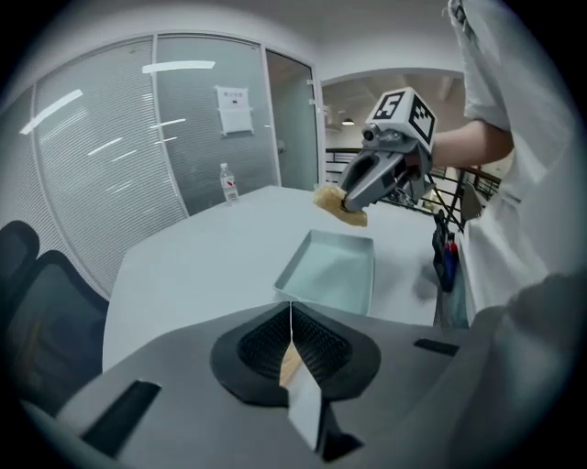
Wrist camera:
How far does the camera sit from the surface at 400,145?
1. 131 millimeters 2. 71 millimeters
1. 131 millimeters

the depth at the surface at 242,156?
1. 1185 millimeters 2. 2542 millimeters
1. 1185 millimeters

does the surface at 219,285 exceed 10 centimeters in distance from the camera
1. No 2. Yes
2. Yes

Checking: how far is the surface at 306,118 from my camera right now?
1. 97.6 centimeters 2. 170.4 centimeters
2. 170.4 centimeters

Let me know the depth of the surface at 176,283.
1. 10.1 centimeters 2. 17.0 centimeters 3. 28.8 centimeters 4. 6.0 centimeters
3. 28.8 centimeters

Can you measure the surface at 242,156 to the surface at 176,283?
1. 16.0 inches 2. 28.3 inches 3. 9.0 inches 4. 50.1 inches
4. 50.1 inches

